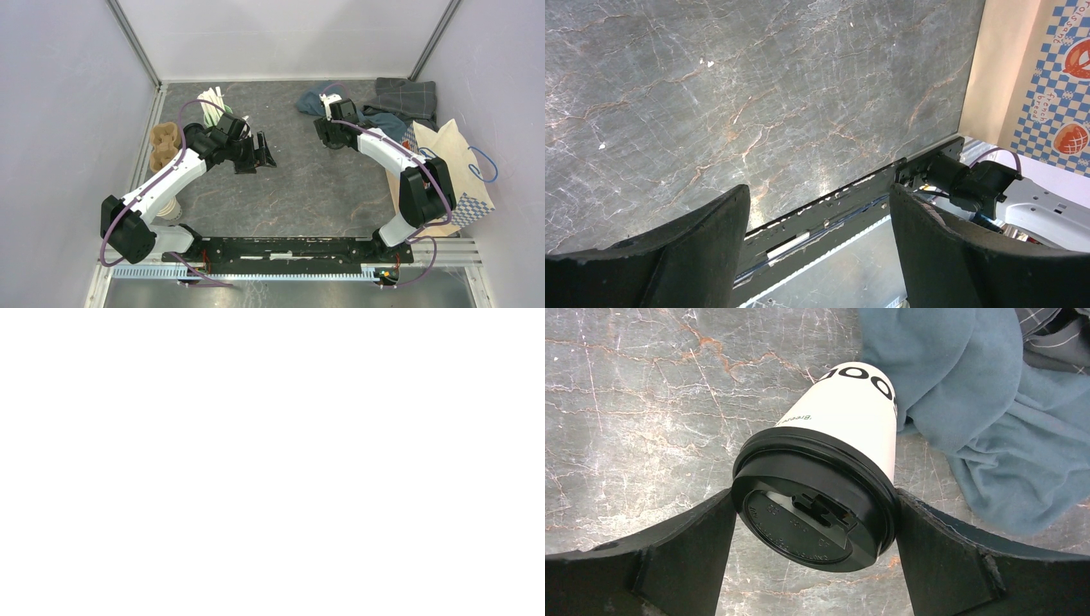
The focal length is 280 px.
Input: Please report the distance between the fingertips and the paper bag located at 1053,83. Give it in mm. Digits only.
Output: 445
